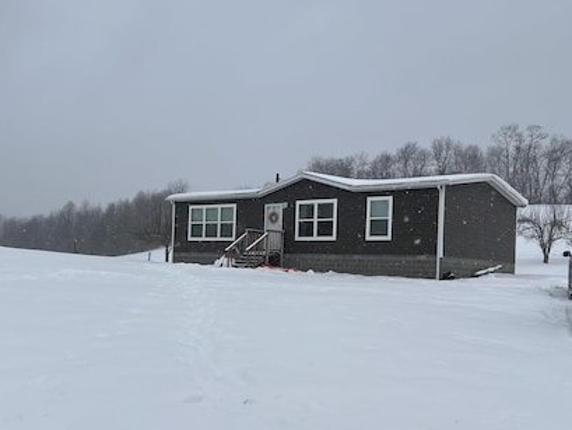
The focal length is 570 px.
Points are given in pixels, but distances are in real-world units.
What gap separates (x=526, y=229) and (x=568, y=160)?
37713mm

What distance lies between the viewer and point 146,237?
2111 inches

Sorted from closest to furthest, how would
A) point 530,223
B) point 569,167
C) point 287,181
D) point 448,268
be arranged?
1. point 448,268
2. point 287,181
3. point 530,223
4. point 569,167

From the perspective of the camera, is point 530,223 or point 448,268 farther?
point 530,223

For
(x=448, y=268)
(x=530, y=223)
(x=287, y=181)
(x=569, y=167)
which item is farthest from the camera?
(x=569, y=167)

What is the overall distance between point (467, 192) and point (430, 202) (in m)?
2.22

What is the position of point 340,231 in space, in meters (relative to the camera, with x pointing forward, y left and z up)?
(21.28, -2.02, -0.63)

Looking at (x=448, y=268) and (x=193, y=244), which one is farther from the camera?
(x=193, y=244)

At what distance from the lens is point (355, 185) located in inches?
818

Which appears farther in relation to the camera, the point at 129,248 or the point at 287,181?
the point at 129,248

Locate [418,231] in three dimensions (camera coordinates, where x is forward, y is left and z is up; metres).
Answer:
(19.47, -4.49, -0.58)

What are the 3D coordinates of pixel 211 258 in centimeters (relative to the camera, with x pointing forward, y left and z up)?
(2423, 316, -185)

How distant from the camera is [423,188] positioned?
19.5 m

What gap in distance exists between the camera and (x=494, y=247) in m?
22.7

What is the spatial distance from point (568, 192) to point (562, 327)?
68.3 meters

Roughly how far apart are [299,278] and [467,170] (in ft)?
205

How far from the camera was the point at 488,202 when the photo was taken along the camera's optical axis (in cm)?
2226

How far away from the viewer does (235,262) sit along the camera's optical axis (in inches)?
845

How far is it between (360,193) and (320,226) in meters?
1.99

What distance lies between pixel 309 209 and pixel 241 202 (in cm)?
327

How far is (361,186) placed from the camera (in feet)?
67.6

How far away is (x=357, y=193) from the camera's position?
21039 millimetres

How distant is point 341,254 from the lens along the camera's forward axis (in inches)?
830
